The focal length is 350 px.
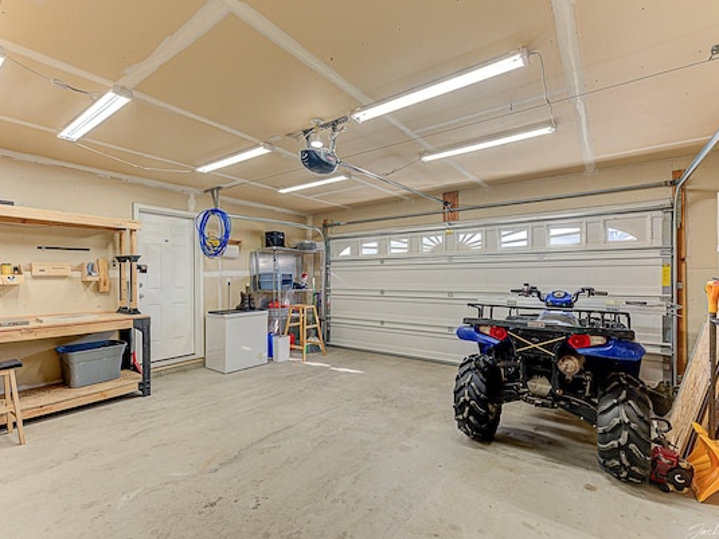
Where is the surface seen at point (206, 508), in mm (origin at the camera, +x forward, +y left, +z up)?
(2034, 904, -1404)

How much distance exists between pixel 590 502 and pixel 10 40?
429cm

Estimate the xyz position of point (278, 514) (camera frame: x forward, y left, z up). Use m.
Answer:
(2.00, 0.47, -1.40)

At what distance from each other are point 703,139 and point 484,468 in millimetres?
3824

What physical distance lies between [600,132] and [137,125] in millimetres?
4220

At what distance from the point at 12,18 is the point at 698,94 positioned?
4.38m

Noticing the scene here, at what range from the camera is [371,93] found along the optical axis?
2.59 metres

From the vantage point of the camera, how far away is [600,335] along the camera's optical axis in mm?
2349

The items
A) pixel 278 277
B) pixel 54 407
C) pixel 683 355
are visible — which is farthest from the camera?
pixel 278 277

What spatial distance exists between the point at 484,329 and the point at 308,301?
486 centimetres

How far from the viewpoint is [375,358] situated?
6.12m

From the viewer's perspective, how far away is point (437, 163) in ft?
14.0

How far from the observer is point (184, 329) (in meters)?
5.24

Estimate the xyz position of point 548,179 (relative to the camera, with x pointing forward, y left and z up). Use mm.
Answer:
(4982, -2592, 1236)

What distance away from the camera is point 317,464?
255cm

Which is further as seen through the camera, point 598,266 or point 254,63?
point 598,266

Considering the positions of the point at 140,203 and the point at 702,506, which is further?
the point at 140,203

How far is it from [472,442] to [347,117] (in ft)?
9.40

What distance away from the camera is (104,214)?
436 centimetres

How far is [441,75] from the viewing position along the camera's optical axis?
2397mm

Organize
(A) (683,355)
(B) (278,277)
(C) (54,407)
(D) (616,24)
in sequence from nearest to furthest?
1. (D) (616,24)
2. (C) (54,407)
3. (A) (683,355)
4. (B) (278,277)

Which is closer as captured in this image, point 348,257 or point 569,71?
point 569,71

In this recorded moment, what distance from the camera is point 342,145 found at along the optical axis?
143 inches
